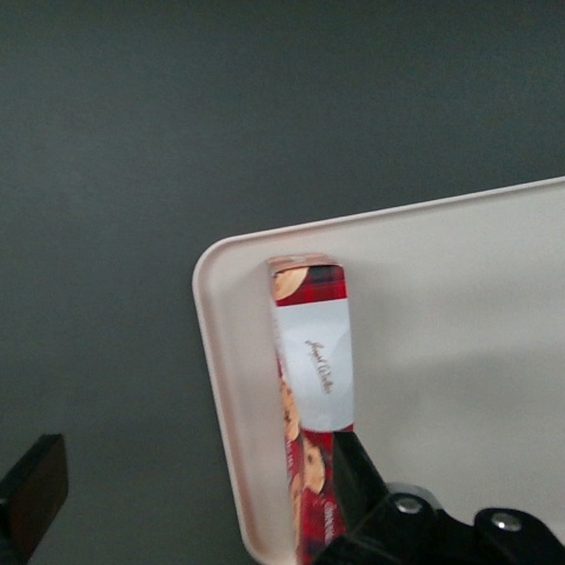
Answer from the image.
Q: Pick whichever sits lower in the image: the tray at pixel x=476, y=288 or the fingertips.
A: The fingertips are lower in the image.
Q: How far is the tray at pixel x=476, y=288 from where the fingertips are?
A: Around 0.230 m, I'd say.
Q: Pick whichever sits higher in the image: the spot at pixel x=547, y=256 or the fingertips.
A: The spot at pixel x=547, y=256 is higher in the image.
